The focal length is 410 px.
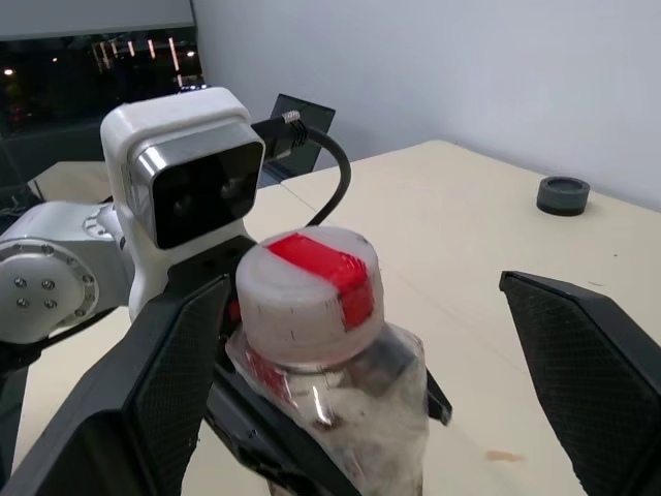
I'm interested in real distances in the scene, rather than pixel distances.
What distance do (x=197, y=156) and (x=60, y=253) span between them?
0.120 meters

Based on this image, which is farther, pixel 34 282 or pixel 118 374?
pixel 34 282

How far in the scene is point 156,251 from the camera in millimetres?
162

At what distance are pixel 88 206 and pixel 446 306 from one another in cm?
34.0

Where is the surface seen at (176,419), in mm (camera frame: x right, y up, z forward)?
(-25, -28, 69)

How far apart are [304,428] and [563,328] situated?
2.60 inches

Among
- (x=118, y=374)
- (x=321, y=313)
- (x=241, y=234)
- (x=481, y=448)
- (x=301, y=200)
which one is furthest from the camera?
(x=301, y=200)

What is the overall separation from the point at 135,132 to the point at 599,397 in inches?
5.00

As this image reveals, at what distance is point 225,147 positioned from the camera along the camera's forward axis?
126mm

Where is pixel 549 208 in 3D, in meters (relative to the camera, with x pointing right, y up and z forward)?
(0.325, 0.060, 0.584)

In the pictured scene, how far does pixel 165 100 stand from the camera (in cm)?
13.1

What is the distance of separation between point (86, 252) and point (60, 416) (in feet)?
0.542

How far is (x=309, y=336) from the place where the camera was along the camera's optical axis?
10.1cm

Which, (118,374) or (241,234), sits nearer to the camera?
(118,374)

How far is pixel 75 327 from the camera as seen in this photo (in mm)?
233

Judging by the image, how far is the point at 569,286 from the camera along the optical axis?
8.3 cm

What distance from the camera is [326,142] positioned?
0.581 ft

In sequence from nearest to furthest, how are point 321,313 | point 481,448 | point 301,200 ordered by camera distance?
point 321,313, point 481,448, point 301,200

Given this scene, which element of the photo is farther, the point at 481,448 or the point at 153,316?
the point at 481,448

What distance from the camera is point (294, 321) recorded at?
10.0 centimetres

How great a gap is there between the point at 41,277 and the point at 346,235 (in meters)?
0.160

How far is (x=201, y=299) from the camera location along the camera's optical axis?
0.084 metres

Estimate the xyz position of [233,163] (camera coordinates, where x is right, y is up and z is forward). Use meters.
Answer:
(-0.028, 0.028, 0.132)
